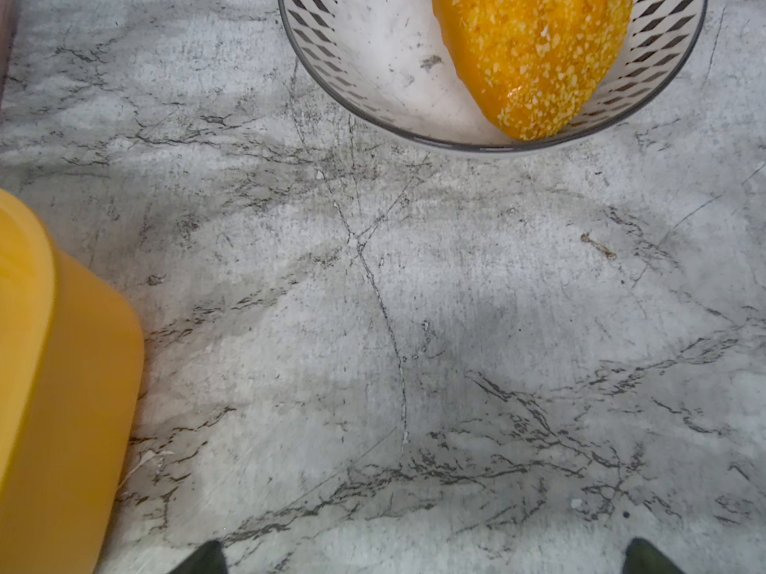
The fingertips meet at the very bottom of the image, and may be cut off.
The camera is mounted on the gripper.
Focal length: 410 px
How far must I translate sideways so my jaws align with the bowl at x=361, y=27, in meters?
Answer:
Left 0.039 meters
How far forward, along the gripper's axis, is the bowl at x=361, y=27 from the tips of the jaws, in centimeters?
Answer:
21.9 centimeters
